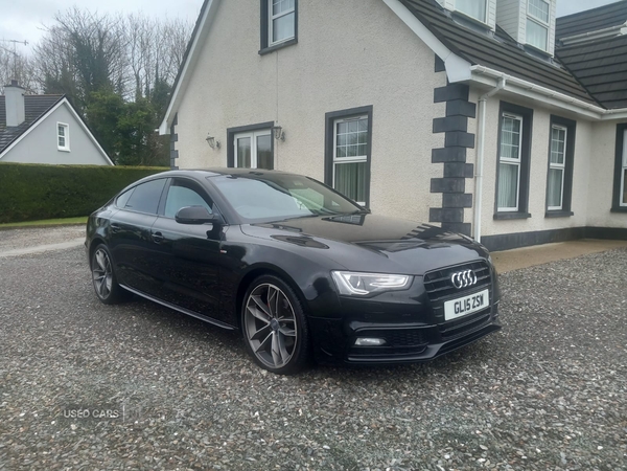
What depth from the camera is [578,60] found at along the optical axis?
12258mm

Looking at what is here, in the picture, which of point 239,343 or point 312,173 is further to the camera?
point 312,173

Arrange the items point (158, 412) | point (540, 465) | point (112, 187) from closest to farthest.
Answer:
point (540, 465) < point (158, 412) < point (112, 187)

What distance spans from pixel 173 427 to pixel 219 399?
410 millimetres

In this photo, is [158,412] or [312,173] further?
[312,173]

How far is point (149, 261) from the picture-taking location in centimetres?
478

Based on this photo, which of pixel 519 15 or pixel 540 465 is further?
pixel 519 15

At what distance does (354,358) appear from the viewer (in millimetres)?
3248

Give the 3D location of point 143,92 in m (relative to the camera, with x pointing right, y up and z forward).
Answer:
(-13.16, 11.05, 39.16)

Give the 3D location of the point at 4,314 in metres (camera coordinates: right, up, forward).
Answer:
(-3.28, -0.84, 5.36)

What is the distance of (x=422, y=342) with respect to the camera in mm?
3268

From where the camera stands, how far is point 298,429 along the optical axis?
2.82 m

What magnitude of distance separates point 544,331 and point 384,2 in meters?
6.37

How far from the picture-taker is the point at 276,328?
359cm

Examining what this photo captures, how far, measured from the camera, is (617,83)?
1112cm

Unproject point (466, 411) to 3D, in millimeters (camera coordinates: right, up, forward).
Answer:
(915, -1053, 3021)

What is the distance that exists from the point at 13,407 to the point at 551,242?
1011 cm

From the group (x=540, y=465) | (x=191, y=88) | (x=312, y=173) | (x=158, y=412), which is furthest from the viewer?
(x=191, y=88)

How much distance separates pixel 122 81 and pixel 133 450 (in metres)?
39.5

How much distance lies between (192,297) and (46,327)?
5.60ft

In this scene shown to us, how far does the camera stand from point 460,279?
11.6 feet

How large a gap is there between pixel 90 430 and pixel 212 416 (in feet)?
2.20

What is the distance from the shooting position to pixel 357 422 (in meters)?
2.90
